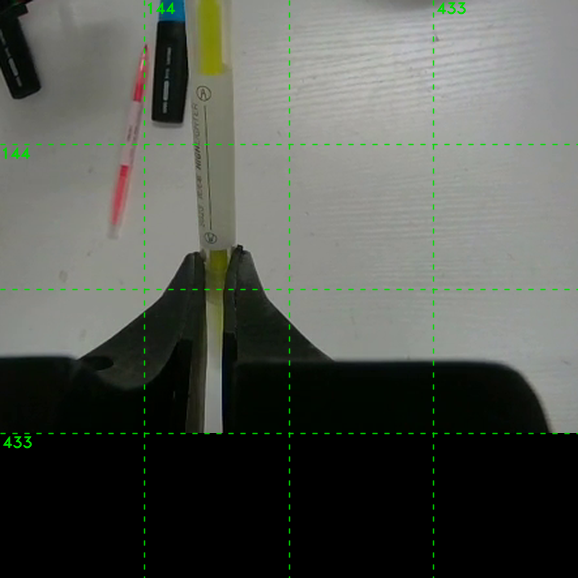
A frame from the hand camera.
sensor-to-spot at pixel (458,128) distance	37 cm
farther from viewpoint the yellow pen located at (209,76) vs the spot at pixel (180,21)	the spot at pixel (180,21)
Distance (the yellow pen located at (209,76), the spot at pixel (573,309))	34 cm
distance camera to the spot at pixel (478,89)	37 cm
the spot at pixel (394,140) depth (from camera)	37 cm
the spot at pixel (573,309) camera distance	36 cm
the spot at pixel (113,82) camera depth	38 cm
